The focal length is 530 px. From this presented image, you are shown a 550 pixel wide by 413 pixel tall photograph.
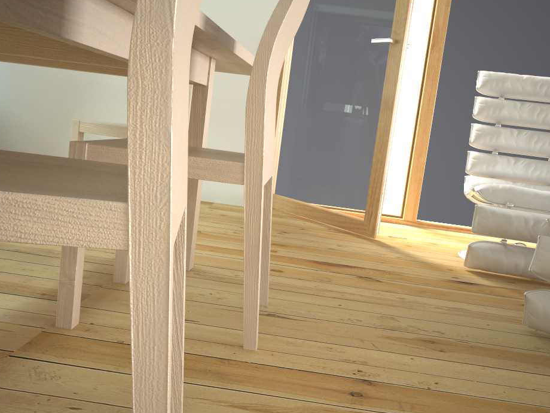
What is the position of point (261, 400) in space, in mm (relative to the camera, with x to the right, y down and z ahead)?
(-26, 378, 1047)

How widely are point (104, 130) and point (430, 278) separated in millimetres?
1523

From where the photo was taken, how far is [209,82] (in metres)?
1.72

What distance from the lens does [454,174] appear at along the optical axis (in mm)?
3324

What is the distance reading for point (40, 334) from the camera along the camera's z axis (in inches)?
47.6

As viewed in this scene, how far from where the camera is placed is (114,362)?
1.13 m

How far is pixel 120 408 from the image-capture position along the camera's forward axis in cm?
96

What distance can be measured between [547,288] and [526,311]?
0.68 m

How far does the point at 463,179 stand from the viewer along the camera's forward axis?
10.9 feet

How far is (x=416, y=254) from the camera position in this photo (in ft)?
8.38

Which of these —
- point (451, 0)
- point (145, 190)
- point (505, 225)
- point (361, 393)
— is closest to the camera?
point (145, 190)

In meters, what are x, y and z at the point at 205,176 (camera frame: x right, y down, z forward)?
(-0.16, -0.07, 1.20)

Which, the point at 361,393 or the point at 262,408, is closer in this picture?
the point at 262,408

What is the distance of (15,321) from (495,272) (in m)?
1.87

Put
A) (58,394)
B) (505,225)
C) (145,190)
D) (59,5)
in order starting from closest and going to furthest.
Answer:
1. (145,190)
2. (59,5)
3. (58,394)
4. (505,225)

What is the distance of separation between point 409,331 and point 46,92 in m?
2.75

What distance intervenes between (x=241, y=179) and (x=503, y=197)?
1521 millimetres

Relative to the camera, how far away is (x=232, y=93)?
3.21 meters

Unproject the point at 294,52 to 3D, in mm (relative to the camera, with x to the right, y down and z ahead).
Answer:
(117, -926, 3170)

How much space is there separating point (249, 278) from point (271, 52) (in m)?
0.51

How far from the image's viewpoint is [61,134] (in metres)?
3.33

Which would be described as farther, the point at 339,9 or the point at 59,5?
the point at 339,9

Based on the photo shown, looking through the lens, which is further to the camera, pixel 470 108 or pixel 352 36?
pixel 470 108
